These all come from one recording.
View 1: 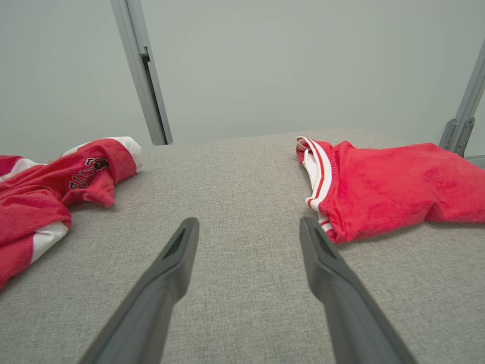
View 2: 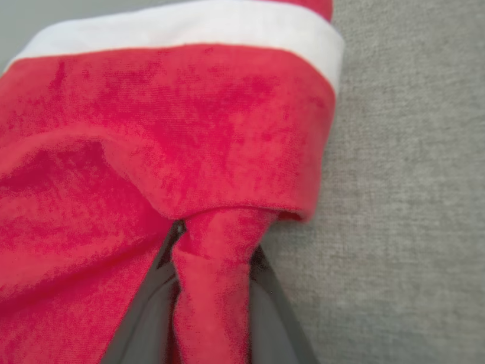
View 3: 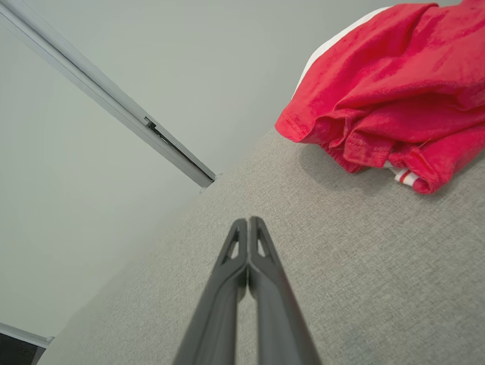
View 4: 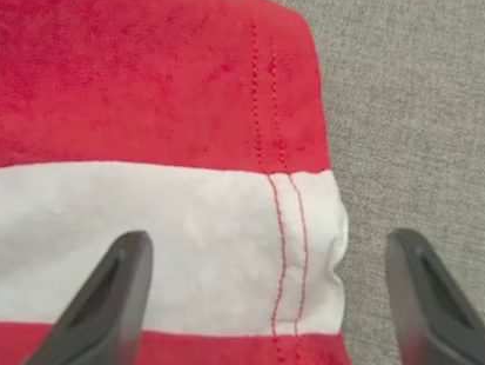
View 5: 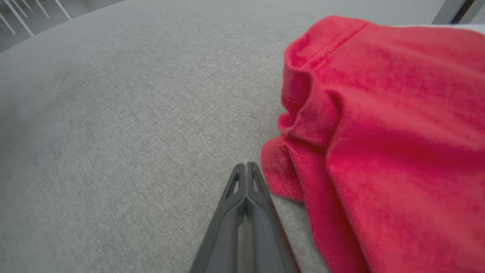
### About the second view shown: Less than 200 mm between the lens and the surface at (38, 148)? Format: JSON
{"value": true}

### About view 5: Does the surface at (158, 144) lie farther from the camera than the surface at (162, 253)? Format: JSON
{"value": true}

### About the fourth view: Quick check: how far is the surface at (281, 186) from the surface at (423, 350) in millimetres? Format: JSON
{"value_mm": 53}

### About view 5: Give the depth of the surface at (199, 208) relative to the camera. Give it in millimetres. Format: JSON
{"value_mm": 105}

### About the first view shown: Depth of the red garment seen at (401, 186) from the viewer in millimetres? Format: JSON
{"value_mm": 243}

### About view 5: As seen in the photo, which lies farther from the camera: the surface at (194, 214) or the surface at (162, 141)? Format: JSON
{"value": "surface at (162, 141)"}

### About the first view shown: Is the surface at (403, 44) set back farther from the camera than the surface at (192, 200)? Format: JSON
{"value": true}

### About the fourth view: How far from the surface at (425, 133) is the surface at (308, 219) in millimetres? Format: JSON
{"value_mm": 64}

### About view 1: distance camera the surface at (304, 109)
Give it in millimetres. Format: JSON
{"value_mm": 805}

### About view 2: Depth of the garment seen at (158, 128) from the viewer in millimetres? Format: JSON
{"value_mm": 85}

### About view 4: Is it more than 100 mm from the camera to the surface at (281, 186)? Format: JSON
{"value": true}

